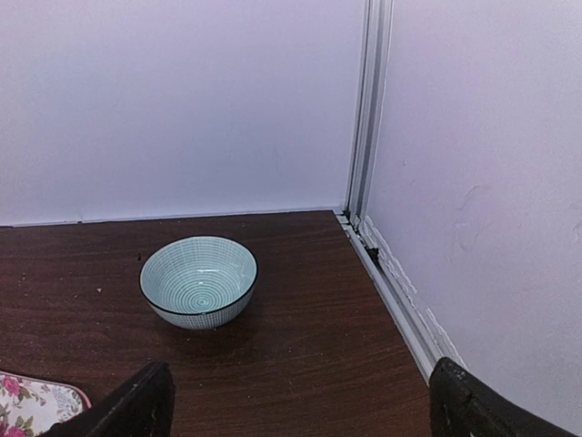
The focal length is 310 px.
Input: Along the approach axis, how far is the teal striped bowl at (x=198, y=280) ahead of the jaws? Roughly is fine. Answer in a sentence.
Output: Along the gripper's pointing direction, the teal striped bowl at (x=198, y=280) lies ahead of the fingertips by 7 in.
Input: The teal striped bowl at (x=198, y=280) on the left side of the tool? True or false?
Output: true
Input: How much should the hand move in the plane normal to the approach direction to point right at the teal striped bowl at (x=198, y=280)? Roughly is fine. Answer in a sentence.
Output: In gripper coordinates, pointing the fingers straight at the teal striped bowl at (x=198, y=280) calls for a shift of 4 in left and 4 in down.
